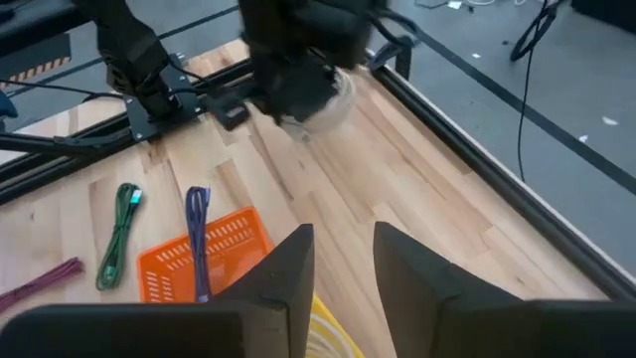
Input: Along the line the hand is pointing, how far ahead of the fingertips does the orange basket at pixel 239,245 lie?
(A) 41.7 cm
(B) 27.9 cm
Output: B
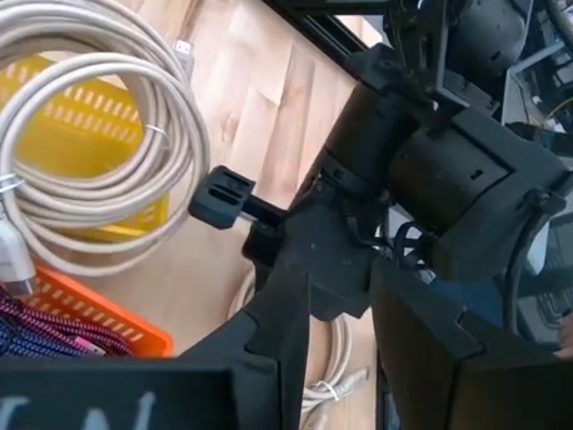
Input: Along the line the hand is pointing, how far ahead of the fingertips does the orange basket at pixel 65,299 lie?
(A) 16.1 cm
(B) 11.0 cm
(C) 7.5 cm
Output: B
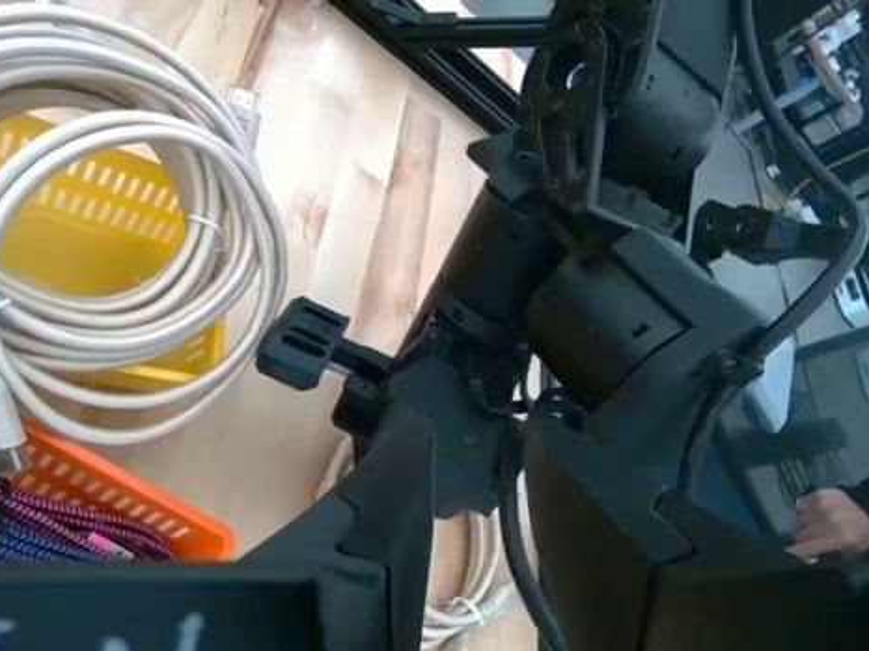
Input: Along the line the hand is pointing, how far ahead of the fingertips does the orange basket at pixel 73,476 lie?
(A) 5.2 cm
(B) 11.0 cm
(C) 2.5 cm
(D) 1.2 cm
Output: B
